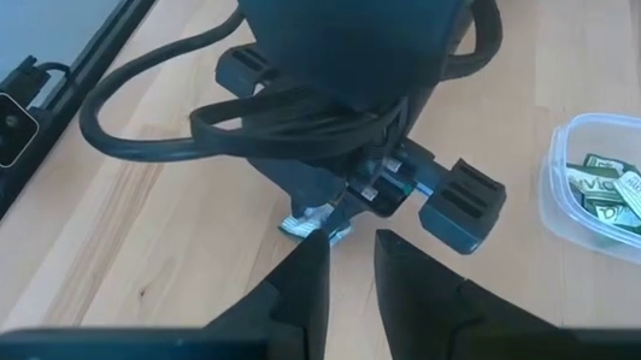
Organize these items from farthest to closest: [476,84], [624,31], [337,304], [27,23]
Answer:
1. [27,23]
2. [624,31]
3. [476,84]
4. [337,304]

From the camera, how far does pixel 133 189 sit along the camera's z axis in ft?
0.969

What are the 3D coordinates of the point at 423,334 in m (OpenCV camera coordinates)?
(0.018, 0.028, 0.070)

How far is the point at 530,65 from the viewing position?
37.0 cm

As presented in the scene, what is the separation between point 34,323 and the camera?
0.815 feet

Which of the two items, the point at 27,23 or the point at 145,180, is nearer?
the point at 145,180

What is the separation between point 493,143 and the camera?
327 mm

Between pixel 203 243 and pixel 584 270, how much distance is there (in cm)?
27.4

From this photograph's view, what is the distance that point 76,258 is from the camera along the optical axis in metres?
0.269

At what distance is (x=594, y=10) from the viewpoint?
1.339 feet

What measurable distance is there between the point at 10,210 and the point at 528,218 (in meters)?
0.386

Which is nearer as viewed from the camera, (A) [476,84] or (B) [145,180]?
(B) [145,180]

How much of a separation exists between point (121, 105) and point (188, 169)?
9.0 cm

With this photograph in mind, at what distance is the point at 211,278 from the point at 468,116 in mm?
247

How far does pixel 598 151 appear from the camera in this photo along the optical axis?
0.319 m

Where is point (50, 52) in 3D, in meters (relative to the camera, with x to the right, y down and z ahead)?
(-0.224, -0.106, 0.323)

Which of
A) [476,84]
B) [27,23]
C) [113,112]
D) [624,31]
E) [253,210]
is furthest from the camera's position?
[27,23]

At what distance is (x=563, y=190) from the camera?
0.268 meters

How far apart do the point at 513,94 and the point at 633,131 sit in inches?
3.69

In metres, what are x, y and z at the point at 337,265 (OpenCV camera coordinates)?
(0.012, 0.060, 0.275)

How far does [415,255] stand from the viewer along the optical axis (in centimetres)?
8.5

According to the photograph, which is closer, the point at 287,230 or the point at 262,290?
the point at 262,290

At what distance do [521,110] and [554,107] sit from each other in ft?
0.104
